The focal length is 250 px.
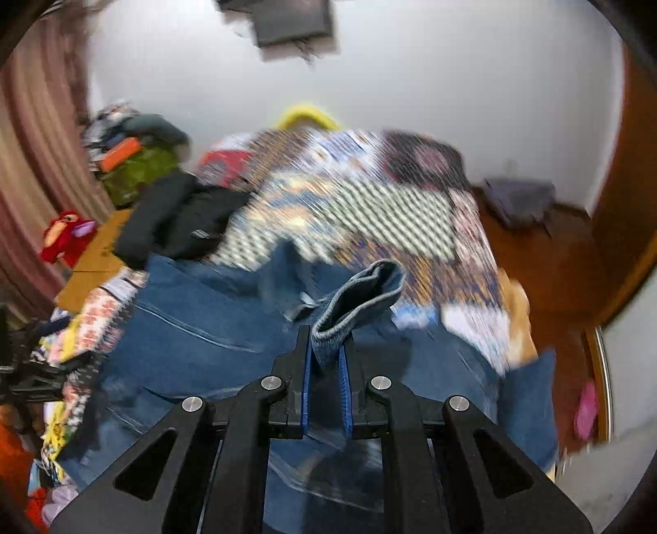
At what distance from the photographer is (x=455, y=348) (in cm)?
22.3

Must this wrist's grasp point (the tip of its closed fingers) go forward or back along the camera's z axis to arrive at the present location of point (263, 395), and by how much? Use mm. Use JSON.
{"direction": "back", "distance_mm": 60}

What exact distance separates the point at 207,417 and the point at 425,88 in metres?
1.436

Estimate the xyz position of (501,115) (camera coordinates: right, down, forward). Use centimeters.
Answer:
(98.1, -85.1, 91.5)

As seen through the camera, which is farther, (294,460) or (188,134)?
(188,134)

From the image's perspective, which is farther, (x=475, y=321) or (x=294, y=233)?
(x=294, y=233)

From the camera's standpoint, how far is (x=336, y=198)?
51.5 cm

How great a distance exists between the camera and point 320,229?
1.341 ft

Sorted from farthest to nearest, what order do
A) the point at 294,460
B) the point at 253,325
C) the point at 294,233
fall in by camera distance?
1. the point at 294,233
2. the point at 253,325
3. the point at 294,460

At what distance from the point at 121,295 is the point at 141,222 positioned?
14.7 cm

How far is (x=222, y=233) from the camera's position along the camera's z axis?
438mm

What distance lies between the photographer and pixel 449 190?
0.523 meters

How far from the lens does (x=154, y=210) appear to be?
41.5 cm

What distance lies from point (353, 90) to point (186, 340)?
1.326 meters

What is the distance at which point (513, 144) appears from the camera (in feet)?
3.322

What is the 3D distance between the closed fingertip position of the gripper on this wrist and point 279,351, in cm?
16.9

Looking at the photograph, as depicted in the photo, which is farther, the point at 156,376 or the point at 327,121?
the point at 327,121

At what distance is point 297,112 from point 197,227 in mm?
1118

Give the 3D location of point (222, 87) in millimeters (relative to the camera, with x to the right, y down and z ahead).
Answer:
(-569, -1072, 1109)

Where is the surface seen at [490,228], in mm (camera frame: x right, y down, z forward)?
(905, -233, 1117)

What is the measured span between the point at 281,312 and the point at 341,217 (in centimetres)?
21.5

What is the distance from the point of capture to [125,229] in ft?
1.322

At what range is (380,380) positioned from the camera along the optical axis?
76 mm

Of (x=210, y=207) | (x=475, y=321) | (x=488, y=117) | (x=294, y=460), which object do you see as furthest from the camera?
(x=488, y=117)

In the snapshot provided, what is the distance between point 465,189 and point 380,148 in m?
0.236

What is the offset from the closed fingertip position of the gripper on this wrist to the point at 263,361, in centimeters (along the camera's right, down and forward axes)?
(-6.6, 6.5, 14.2)

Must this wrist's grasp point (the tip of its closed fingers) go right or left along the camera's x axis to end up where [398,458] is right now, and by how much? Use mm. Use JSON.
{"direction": "right", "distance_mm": 17}
